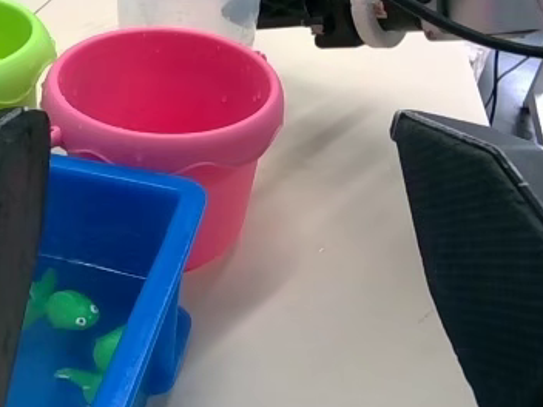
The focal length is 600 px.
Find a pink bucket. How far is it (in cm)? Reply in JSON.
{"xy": [181, 102], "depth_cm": 34.7}
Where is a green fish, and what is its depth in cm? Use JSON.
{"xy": [68, 310], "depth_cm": 27.1}
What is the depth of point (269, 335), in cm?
28.1
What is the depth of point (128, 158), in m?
0.26
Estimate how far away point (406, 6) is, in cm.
32.9
